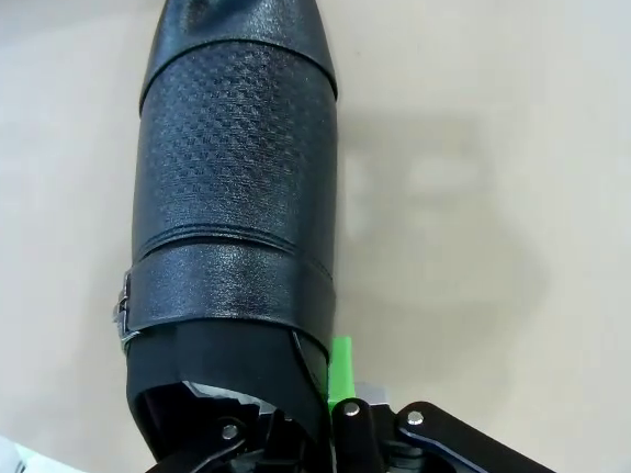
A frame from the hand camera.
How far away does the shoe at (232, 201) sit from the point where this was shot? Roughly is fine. Roughly 11 centimeters from the viewpoint.
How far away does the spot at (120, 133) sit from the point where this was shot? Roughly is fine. Roughly 19 centimeters from the viewpoint.
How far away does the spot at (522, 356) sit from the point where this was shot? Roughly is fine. Roughly 19 centimeters from the viewpoint.
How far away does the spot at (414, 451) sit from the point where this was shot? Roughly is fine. Roughly 9 centimeters from the viewpoint.
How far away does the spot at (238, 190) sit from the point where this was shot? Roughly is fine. Roughly 11 centimeters from the viewpoint.
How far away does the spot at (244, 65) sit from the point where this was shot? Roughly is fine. Roughly 12 centimeters from the viewpoint.
